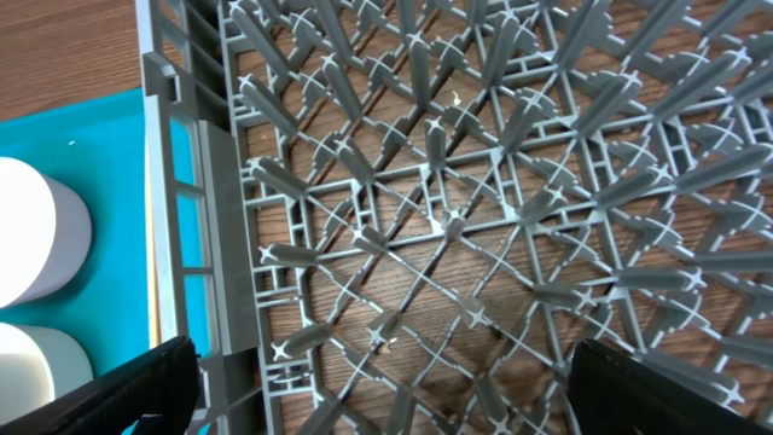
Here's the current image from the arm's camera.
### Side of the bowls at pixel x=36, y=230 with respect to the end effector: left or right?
Left

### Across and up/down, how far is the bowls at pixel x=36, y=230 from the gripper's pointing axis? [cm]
26.0 centimeters to the left, 5.9 centimeters down

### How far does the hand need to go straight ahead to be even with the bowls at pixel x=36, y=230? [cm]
18.5 centimeters

